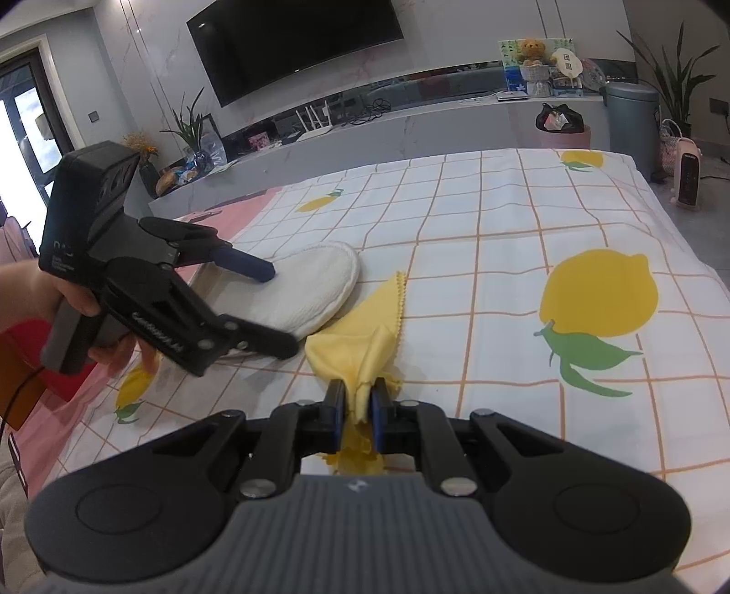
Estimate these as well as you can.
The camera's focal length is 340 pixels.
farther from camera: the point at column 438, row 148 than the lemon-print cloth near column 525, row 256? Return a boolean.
True
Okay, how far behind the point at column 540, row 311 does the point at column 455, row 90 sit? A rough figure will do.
1224 mm
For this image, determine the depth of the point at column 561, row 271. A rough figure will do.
192 mm
